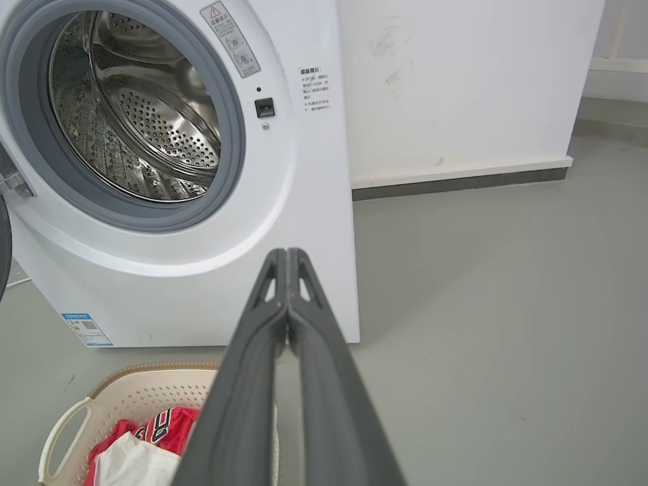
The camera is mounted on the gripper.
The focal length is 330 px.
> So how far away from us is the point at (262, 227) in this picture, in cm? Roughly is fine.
50 centimeters
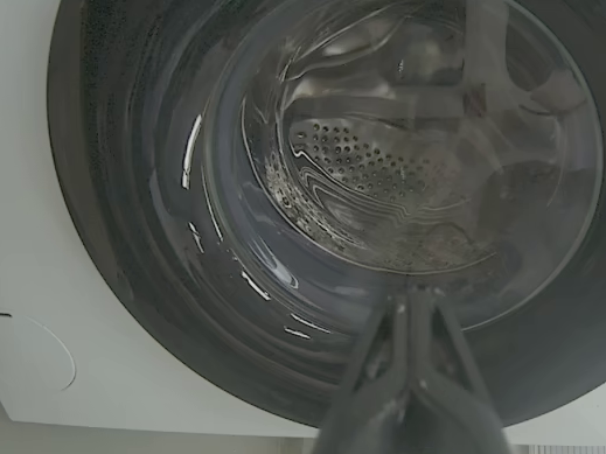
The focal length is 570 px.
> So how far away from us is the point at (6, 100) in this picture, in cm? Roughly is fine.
49 centimeters
